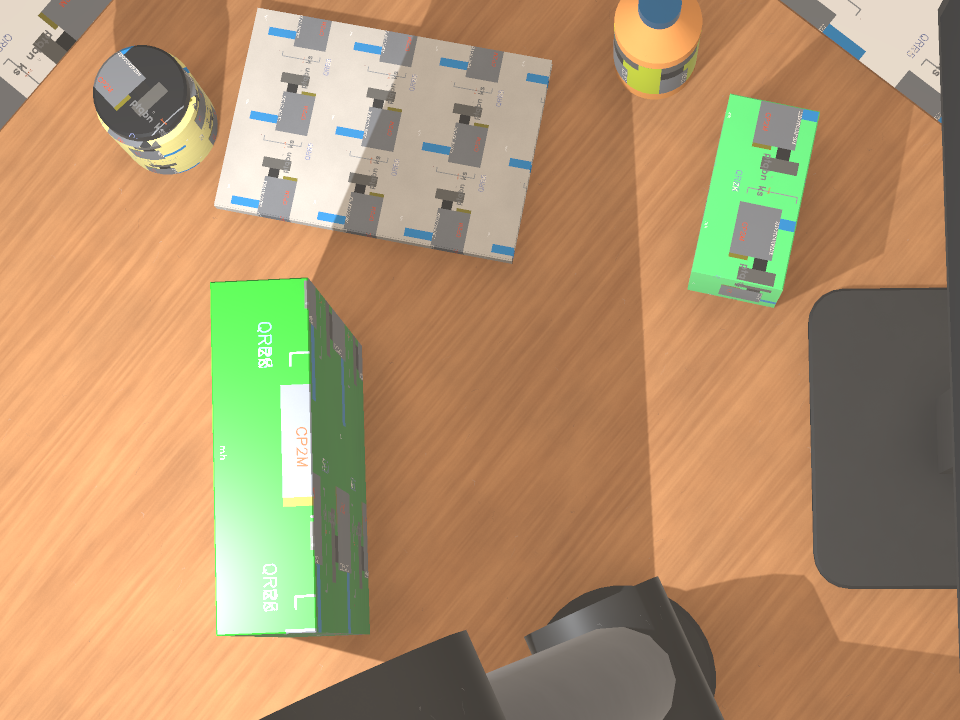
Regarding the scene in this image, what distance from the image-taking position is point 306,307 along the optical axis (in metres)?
1.220

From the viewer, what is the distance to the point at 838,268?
58.74 inches

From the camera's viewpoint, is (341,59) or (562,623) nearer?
(562,623)

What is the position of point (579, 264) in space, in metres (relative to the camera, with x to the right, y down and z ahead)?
(0.074, -0.071, 1.504)

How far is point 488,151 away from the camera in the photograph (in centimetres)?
150.8

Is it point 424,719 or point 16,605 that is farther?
point 16,605

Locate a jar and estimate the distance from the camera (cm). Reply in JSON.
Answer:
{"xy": [155, 109], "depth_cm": 142.6}

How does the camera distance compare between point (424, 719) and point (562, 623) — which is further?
point (562, 623)

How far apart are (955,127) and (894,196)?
17.9 centimetres

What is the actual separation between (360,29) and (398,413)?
0.294m

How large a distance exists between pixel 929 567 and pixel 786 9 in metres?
0.432

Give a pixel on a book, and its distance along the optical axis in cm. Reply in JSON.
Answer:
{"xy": [384, 135], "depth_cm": 151.4}

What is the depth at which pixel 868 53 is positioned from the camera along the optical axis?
91.71 inches

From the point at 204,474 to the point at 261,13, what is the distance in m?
0.354

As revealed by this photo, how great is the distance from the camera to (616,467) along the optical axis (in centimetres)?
148.1

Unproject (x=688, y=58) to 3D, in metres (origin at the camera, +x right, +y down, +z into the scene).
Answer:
(0.150, -0.216, 1.442)

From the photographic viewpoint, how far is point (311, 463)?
47.50 inches

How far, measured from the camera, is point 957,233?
4.320 ft

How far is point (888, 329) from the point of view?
58.01 inches
